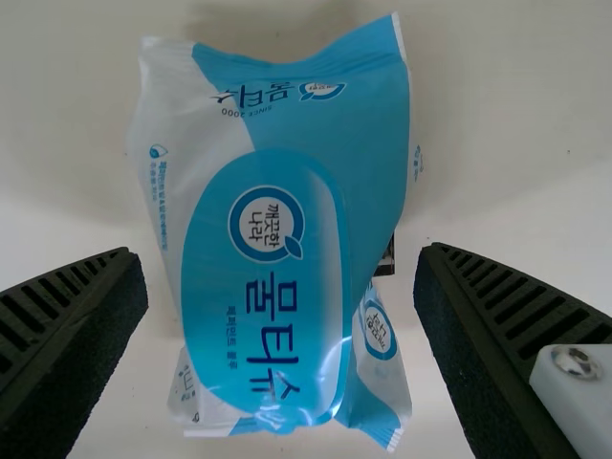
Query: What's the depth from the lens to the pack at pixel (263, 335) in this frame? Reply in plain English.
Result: Looks like 0.096 m.
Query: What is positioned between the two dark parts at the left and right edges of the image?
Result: A blue and white packet is between them.
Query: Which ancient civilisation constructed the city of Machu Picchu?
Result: The Inca civilisation
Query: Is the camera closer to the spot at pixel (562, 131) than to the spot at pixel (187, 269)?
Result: No.
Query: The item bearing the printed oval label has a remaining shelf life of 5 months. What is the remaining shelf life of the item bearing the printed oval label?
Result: 5 months
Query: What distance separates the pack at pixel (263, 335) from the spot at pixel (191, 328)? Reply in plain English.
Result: They're about 0.019 m apart.
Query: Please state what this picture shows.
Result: The picture shows a blue and white plastic packet with Korean writing, positioned between two dark gripper fingers above a pale surface.
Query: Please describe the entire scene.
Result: A soft, shiny blue and white packet printed with Korean text lies on a plain, pale surface. Dark, ridged gripper fingers extend into view from the left and right edges. A light-coloured part with a metal screw-like detail is visible near the lower right corner.
